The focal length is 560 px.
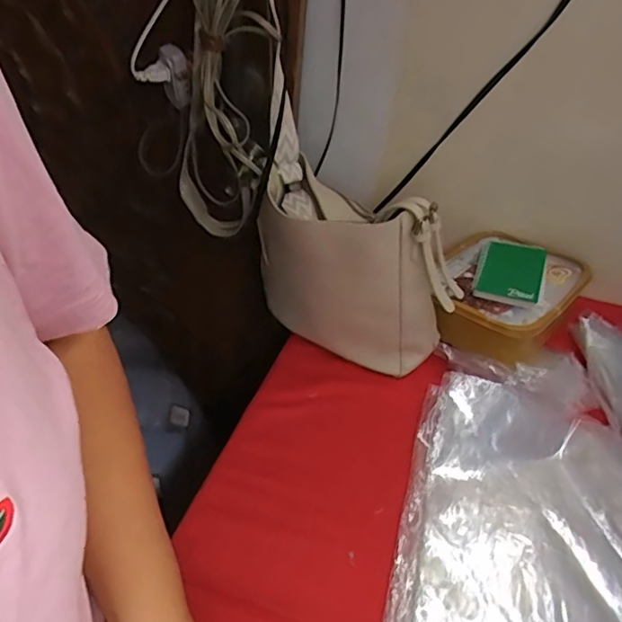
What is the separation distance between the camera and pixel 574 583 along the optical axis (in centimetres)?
51.0

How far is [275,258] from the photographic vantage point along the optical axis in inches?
26.24

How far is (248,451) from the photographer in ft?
1.965

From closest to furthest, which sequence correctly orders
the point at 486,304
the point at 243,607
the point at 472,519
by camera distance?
the point at 243,607
the point at 472,519
the point at 486,304

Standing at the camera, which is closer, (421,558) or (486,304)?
(421,558)

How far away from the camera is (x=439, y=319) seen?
68.9 centimetres

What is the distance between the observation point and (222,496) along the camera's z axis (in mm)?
557

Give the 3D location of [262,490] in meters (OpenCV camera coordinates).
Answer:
(-0.048, 0.180, 0.560)

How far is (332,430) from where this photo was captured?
2.060 feet

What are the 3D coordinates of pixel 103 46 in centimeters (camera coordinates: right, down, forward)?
(-27.1, -34.6, 73.0)

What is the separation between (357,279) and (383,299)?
0.124ft

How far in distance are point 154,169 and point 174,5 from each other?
227 mm

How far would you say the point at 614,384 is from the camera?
0.653 metres

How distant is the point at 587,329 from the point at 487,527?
0.328 meters

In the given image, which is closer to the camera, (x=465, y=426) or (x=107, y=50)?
(x=465, y=426)

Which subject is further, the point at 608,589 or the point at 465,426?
the point at 465,426

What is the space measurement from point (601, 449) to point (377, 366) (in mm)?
261

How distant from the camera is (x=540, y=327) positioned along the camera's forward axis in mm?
663

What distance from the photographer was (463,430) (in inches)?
23.96

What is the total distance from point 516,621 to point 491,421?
19.9 cm

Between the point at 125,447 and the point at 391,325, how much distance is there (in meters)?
0.338

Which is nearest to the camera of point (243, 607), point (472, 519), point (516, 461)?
point (243, 607)

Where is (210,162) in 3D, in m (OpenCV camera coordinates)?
(-0.129, -0.191, 0.718)
